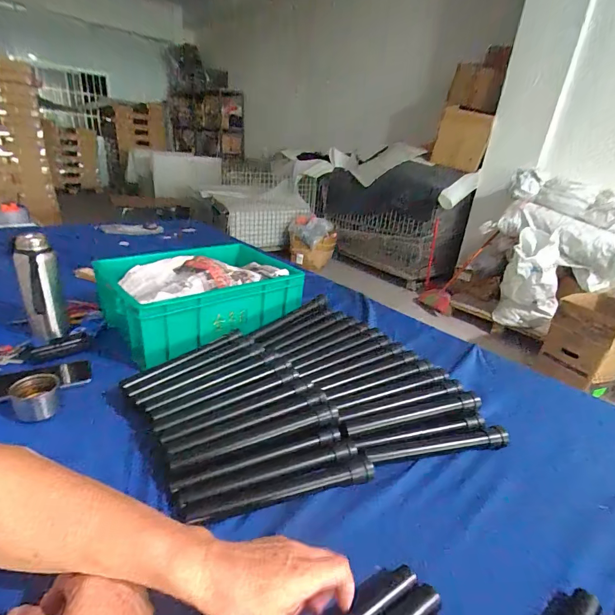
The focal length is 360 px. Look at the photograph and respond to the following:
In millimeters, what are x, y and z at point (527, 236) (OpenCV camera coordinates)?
(1433, -462, 2349)

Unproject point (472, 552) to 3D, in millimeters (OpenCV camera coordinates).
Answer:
(198, 296, 430)

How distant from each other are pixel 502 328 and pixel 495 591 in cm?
224.5

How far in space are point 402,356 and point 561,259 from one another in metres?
1.979

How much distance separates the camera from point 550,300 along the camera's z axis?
213.2 cm

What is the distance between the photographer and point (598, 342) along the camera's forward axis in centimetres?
167.9

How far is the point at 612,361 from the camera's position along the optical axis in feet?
5.336

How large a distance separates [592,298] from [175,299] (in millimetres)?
2056

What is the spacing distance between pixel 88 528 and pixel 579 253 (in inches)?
102.21

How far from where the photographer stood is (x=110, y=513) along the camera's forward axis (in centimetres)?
31.0

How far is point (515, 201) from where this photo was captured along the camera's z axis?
7.965 feet

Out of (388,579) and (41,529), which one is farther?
(388,579)

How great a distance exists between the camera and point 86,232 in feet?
4.690

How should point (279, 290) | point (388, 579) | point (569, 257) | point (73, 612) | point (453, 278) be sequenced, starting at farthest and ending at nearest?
point (453, 278) → point (569, 257) → point (279, 290) → point (388, 579) → point (73, 612)

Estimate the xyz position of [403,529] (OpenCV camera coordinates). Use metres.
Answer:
(0.121, 0.281, 0.451)

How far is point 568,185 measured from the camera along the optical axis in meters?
2.268

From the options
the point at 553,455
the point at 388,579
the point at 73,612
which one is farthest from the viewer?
the point at 553,455

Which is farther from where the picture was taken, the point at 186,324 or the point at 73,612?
the point at 186,324

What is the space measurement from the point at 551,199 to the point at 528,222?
178mm

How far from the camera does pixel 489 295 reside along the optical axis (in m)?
2.562

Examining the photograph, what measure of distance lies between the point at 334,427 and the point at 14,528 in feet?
1.253

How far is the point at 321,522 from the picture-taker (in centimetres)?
45.0

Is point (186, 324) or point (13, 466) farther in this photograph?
point (186, 324)
